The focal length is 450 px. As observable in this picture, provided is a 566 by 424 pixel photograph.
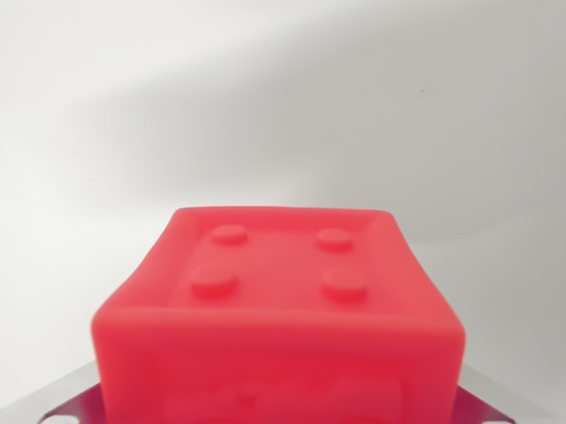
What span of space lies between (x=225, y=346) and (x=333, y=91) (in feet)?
0.396

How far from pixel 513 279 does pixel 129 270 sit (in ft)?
0.518

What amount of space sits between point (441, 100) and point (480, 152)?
2.5 centimetres

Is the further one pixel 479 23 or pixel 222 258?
pixel 479 23

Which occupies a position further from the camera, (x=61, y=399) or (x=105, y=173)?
(x=105, y=173)

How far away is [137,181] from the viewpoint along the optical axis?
0.174 meters

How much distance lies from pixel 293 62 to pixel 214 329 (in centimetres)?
12.1

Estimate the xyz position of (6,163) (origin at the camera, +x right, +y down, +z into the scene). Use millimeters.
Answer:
(-108, -19, 172)

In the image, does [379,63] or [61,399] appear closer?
[61,399]

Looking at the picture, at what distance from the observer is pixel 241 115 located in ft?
0.550

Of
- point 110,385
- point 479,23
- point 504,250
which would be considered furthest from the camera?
point 504,250

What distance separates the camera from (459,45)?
161 millimetres

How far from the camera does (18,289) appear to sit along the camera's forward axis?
18.7 cm

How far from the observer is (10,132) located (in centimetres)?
16.9

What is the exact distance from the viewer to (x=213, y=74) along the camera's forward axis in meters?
0.164

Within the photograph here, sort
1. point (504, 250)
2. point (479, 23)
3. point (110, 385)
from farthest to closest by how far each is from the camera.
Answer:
point (504, 250) > point (479, 23) > point (110, 385)

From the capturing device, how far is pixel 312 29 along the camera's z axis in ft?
0.523

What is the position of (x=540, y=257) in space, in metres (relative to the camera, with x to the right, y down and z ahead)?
(0.102, 0.018, 0.183)

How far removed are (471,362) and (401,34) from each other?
5.50 inches

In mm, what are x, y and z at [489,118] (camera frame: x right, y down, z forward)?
(74, -35, 168)

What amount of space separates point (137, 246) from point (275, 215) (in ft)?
0.331

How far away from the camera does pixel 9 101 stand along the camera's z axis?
0.545 feet

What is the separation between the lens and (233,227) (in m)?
0.094
